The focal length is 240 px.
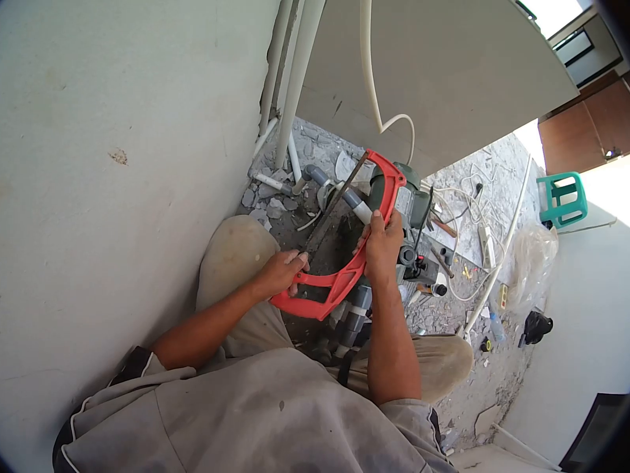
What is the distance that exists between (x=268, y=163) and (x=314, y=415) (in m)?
0.745

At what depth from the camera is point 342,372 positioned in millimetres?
468

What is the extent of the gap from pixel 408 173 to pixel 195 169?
1.864ft

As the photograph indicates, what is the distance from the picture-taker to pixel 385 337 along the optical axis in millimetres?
371

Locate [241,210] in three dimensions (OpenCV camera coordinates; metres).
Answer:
(-0.241, -0.084, 0.768)

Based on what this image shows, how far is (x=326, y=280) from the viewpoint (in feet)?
1.570

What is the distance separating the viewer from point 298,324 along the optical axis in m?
0.797

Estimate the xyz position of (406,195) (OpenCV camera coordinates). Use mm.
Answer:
(258, -114, 642)

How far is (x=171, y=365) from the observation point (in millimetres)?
280

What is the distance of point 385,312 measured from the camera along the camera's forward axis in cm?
38.7

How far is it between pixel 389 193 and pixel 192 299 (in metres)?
0.518

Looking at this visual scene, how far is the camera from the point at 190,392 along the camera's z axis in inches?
8.54

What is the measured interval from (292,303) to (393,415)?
29.9 cm

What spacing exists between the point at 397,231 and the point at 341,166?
501 millimetres

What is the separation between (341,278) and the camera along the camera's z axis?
18.25 inches

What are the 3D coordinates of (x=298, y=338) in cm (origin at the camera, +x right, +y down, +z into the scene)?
(-5.1, 35.4, 78.8)

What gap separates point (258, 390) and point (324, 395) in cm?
7.9

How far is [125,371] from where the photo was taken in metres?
0.197

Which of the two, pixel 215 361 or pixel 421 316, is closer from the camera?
pixel 215 361
